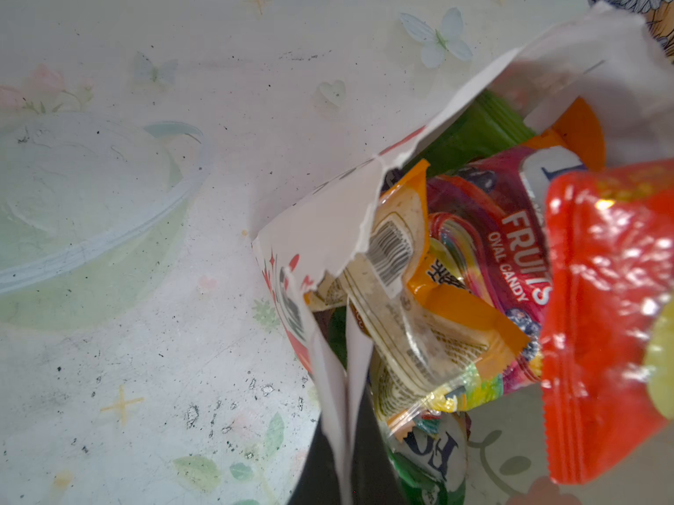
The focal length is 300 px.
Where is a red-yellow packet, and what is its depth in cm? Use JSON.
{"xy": [635, 227], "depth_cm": 6.4}
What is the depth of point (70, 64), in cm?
29.7
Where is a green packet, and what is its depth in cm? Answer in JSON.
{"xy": [488, 129], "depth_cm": 16.7}
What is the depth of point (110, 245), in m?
0.28
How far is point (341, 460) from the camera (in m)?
0.07
